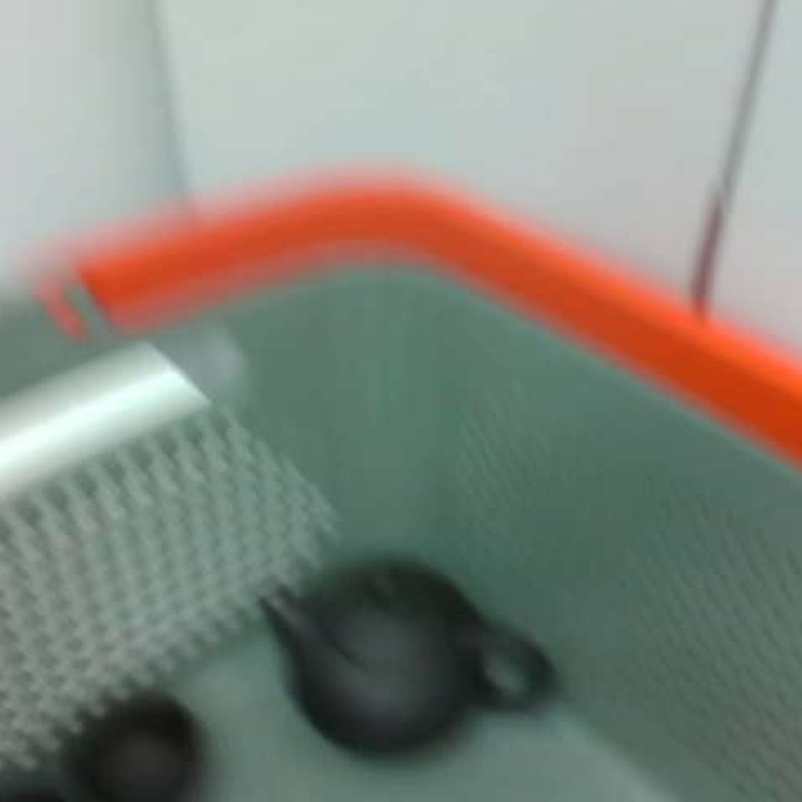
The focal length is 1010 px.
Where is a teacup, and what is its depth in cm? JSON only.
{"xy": [144, 752], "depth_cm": 39.7}
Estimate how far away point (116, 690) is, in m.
0.389
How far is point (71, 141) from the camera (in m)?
0.602
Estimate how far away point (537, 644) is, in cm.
41.9
